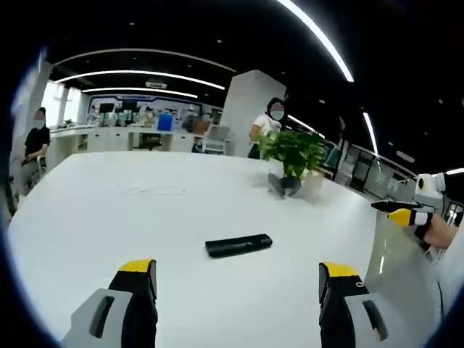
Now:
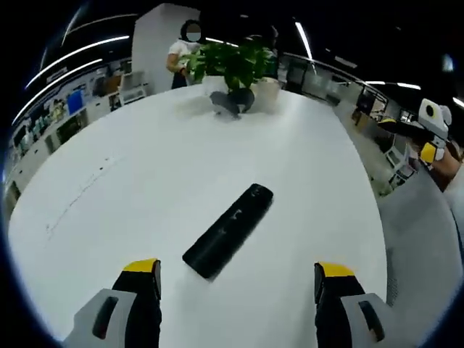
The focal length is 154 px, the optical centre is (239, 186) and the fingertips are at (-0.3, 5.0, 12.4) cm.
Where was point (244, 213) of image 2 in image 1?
[250, 243]
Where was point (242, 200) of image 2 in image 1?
[253, 238]
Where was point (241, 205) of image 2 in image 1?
[251, 240]
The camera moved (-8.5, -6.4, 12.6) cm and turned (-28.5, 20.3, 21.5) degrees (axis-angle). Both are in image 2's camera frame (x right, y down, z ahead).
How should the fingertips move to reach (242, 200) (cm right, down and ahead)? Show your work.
In image 1: (253, 238)
Lens distortion: small
Corrected for the turn = (253, 238) rotated by (28.5, -20.3, -21.5) degrees = (202, 162)
Disparity in x = 202 - 242 = -40 px
Pixels from centre = 202 - 239 = -37 px
Depth = (focal length * move right - pixels from centre * move ahead) / disparity = (154 * (-8.5) - (-37) * 12.6) / (-40) = (-1309 - (-466.2)) / (-40) = -842.8 / (-40) = 21.1 cm
Right of the camera = (x - centre x) * depth / focal length = (242 - 239) * 21.1 / 154 = 0.4 cm
Down from the camera = (y - centre y) * depth / focal length = (200 - 186) * 21.1 / 154 = 1.9 cm
From the fingertips = (right, down, depth) - fingertips = (0.4, 1.9, 21.1) - (-0.3, 5.0, 12.4) = (0.7, -3.1, 8.7) cm
Between the fingers? no
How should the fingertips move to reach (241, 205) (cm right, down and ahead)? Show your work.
In image 1: (251, 240)
Lens distortion: small
Corrected for the turn = (251, 240) rotated by (28.5, -20.3, -21.5) degrees = (201, 165)
Disparity in x = 201 - 241 = -40 px
Pixels from centre = 201 - 239 = -38 px
Depth = (focal length * move right - pixels from centre * move ahead) / disparity = (154 * (-8.5) - (-38) * 12.6) / (-40) = (-1309 - (-478.8)) / (-40) = -830.2 / (-40) = 20.8 cm
Right of the camera = (x - centre x) * depth / focal length = (241 - 239) * 20.8 / 154 = 0.3 cm
Down from the camera = (y - centre y) * depth / focal length = (205 - 186) * 20.8 / 154 = 2.6 cm
From the fingertips = (right, down, depth) - fingertips = (0.3, 2.6, 20.8) - (-0.3, 5.0, 12.4) = (0.6, -2.4, 8.4) cm
Between the fingers? no
